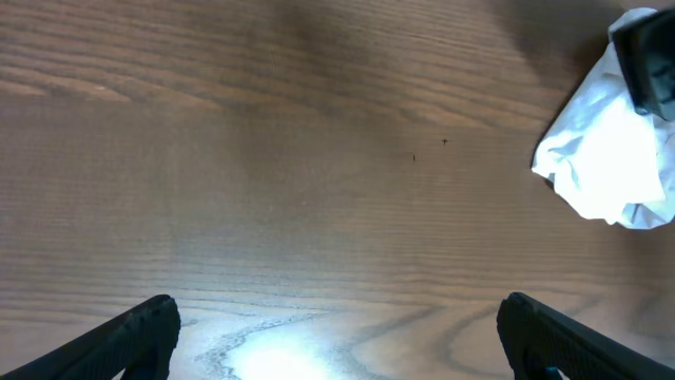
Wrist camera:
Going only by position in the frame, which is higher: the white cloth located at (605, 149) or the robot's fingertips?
In the frame, the white cloth located at (605, 149) appears higher than the robot's fingertips.
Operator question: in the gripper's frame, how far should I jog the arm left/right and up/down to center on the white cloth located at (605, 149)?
The in-plane displacement from the gripper axis to the white cloth located at (605, 149) amounts to 28.4 centimeters right and 4.7 centimeters down.
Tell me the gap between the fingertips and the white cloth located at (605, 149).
Measured at the fingertips, my distance to the white cloth is 39.8 centimeters.
